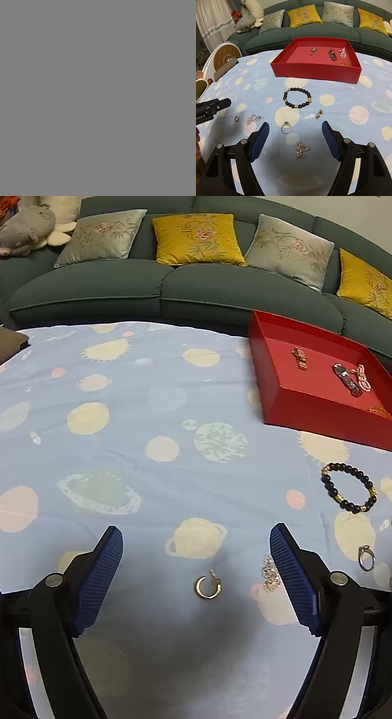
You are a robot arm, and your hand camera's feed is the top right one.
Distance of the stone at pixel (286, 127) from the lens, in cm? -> 17.3 cm
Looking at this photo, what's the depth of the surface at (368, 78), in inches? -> 7.9 in
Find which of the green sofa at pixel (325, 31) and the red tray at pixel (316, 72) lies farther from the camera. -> the green sofa
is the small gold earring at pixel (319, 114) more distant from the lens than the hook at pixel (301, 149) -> yes
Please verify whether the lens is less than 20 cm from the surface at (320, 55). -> no
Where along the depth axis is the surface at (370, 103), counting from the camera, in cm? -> 15.6 cm
